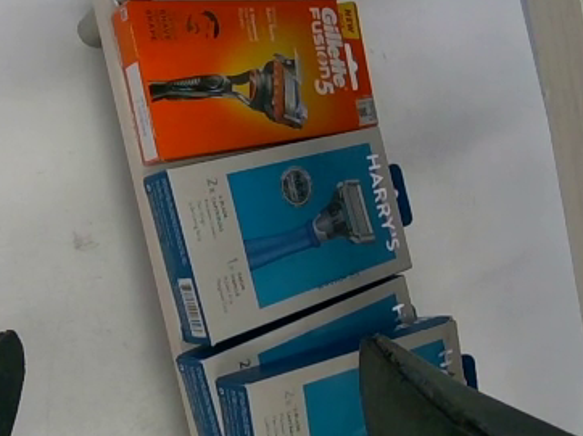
Is the light blue-and-white cardboard razor box @ <380, 309> leftward or rightward of the gripper?
Right
How much farther forward along the approach axis is the orange box @ <226, 76> than the fingertips? Roughly is fine. Spell it out.
Eleven inches
What's the distance to the light blue-and-white cardboard razor box @ <380, 309> from the camera position? Roughly is fine. Spell it out.
Eighteen inches
